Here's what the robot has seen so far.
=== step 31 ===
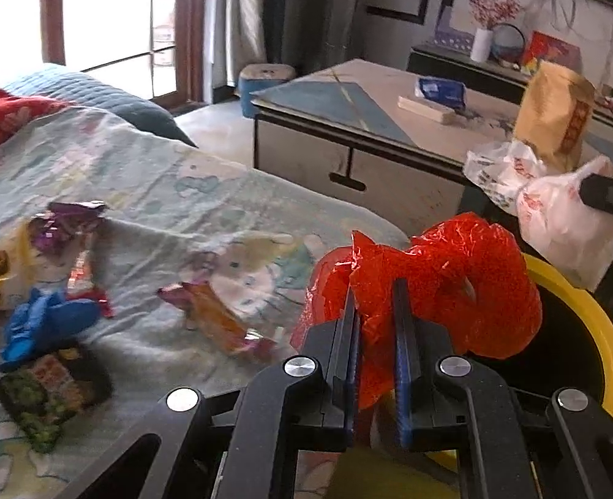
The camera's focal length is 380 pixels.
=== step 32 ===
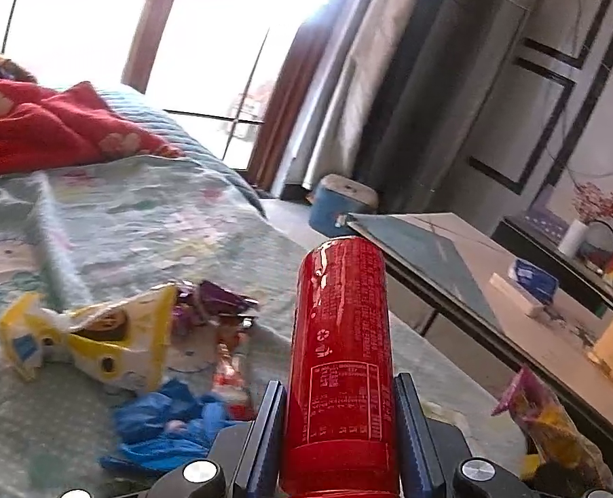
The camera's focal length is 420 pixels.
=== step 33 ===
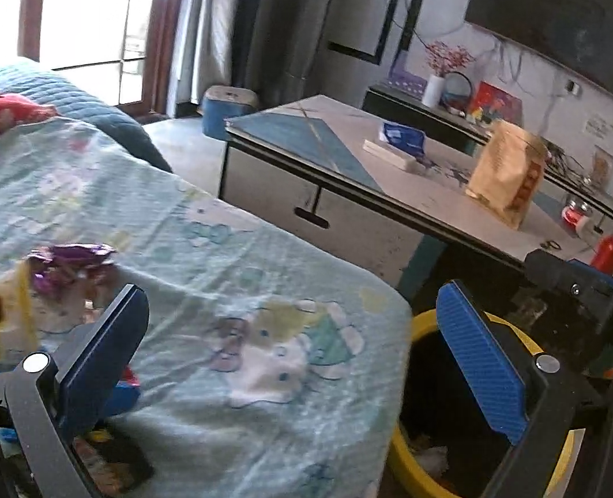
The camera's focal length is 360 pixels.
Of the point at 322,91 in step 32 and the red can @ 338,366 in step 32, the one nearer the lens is the red can @ 338,366 in step 32.
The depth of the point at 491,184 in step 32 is 244.7 centimeters.
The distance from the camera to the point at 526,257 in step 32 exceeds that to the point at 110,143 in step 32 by 142.6 centimeters.
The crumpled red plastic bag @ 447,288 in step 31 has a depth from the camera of 13.8 centimeters.
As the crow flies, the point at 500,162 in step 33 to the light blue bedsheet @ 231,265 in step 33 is 84.2 centimeters.
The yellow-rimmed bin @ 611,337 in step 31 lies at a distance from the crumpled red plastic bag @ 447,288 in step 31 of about 32.2 centimeters.
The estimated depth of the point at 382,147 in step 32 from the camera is 232.5 centimeters.
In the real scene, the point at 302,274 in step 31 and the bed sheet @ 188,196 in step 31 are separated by 15.0 centimeters, point to point.
